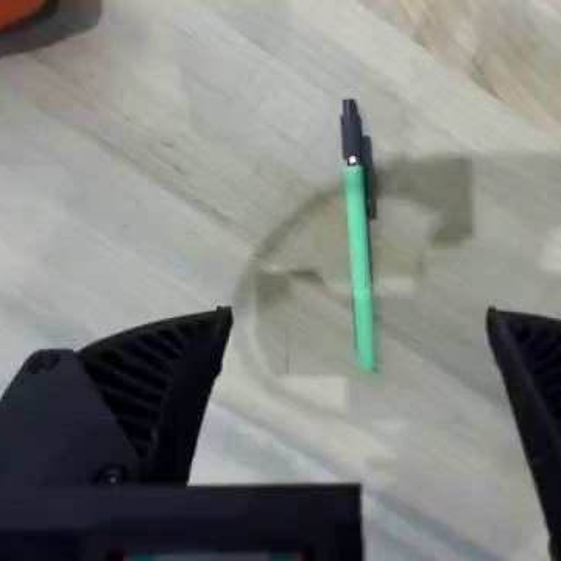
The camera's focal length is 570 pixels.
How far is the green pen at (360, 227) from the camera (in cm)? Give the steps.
Actual size ≈ 14.5 cm
Edge pixels: (355, 101), (366, 371)
Apparent size = √((366 − 355)² + (371 − 101)²) = 270 px
Distance = focal length × actual size / apparent size = 570 × 14.5 / 270 = 30.6 cm
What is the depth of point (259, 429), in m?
0.333
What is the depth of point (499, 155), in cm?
30.0
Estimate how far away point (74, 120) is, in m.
0.305
